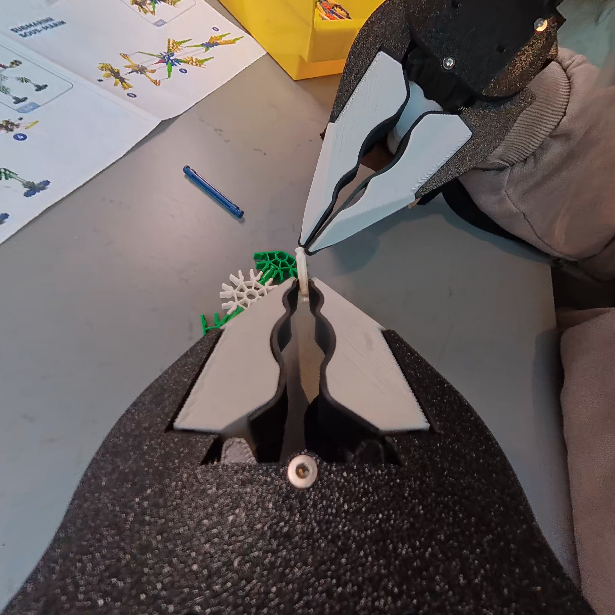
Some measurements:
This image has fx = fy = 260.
The estimated depth of the spot at pixel (x=587, y=429) from the camera is 17.8 centimetres.
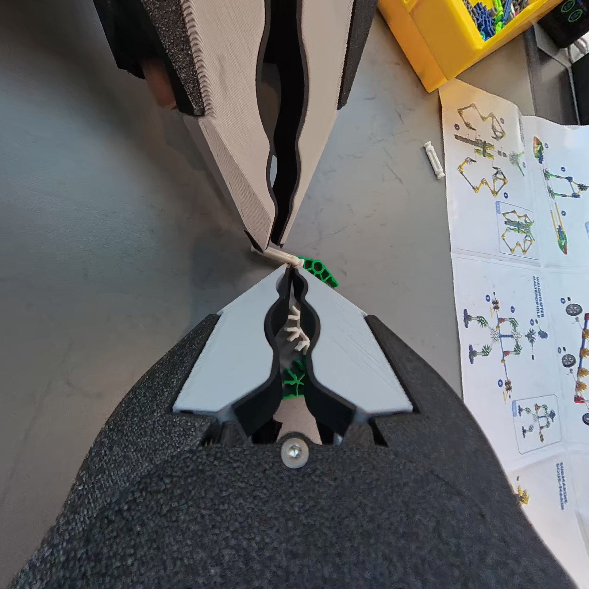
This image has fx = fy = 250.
The estimated depth of the spot at pixel (x=513, y=203) from the camera is 26.4 centimetres.
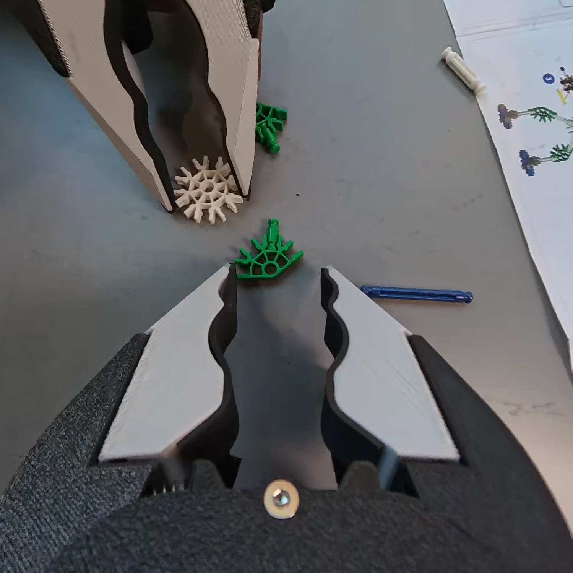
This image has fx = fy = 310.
The estimated depth of the spot at pixel (x=467, y=301) from the camera is 15.8 centimetres.
